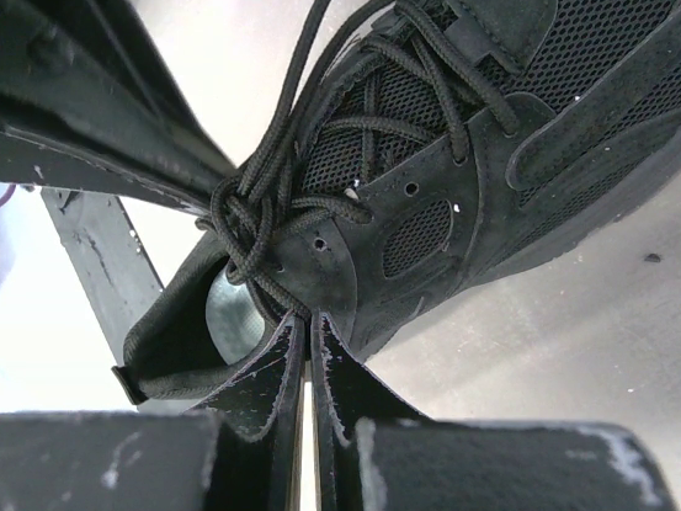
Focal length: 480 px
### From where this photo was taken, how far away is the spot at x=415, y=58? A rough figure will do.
14 cm

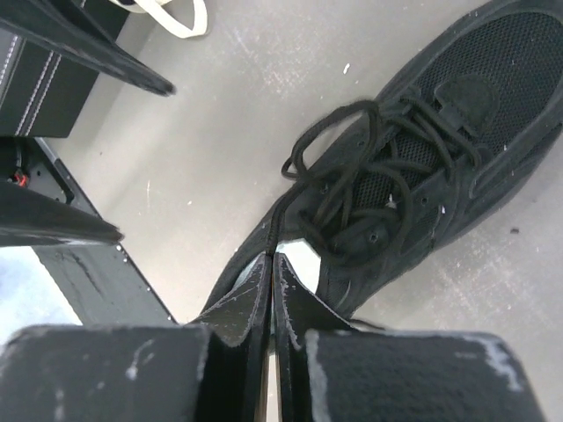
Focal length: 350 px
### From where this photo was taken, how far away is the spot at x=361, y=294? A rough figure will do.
19 cm

